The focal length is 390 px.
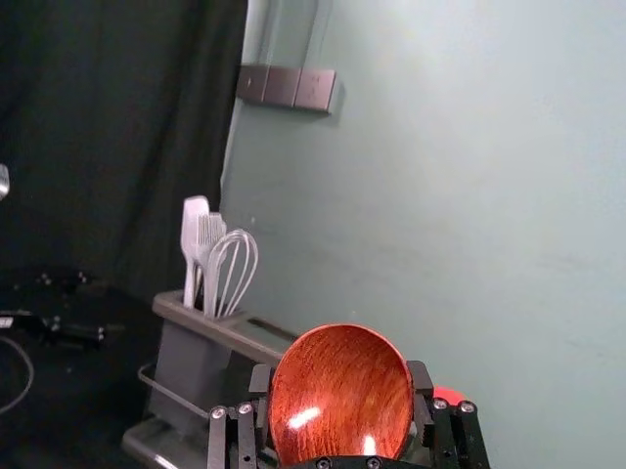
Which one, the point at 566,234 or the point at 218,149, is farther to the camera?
the point at 218,149

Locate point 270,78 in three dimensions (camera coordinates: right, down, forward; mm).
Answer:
(-100, -375, 917)

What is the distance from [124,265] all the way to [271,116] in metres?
0.506

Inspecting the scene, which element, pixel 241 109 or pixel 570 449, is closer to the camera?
pixel 570 449

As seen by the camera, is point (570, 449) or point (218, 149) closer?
point (570, 449)

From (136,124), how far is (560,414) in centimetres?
103.7

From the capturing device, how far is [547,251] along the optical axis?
2.320 feet

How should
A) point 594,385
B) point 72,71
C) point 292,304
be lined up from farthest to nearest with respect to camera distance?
point 292,304
point 72,71
point 594,385

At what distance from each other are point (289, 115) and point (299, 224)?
0.264 metres

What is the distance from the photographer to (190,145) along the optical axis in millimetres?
939

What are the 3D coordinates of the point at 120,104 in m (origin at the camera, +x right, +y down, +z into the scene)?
(-0.408, -0.280, 0.814)

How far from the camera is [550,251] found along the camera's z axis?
705 mm

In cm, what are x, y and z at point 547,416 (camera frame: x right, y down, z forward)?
(43.9, 33.9, 71.3)

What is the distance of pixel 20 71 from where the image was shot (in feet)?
2.227

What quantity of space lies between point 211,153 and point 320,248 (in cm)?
36.7

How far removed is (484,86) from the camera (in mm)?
747

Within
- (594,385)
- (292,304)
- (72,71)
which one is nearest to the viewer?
(594,385)

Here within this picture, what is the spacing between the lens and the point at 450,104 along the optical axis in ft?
2.540

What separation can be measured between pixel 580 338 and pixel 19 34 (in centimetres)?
112.8

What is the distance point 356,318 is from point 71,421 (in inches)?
23.05

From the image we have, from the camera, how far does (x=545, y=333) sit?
0.711 metres

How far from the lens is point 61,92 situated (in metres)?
0.733

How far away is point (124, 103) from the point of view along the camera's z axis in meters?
0.820
